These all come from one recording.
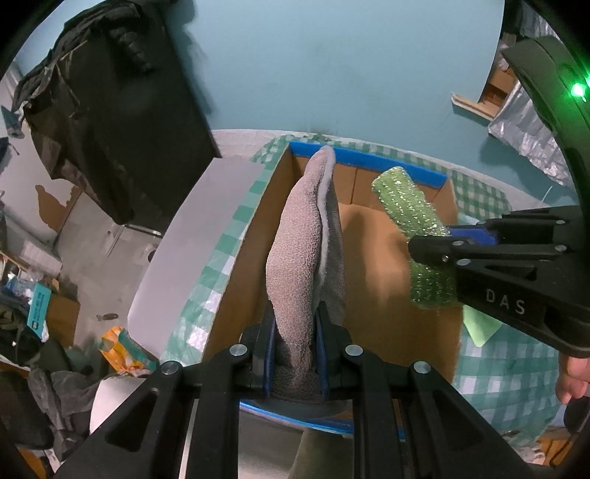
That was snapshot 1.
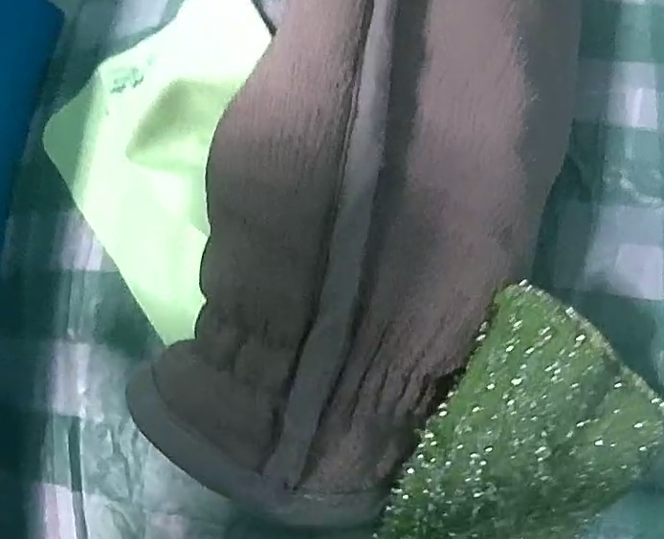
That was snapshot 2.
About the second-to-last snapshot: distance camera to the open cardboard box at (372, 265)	12 inches
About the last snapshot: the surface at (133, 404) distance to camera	5 inches
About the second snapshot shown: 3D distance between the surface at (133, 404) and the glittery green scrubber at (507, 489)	3 inches
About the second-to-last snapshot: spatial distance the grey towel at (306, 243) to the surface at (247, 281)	6 inches
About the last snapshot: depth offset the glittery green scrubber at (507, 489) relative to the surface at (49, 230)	-5 inches
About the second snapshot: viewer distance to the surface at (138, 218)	9 inches
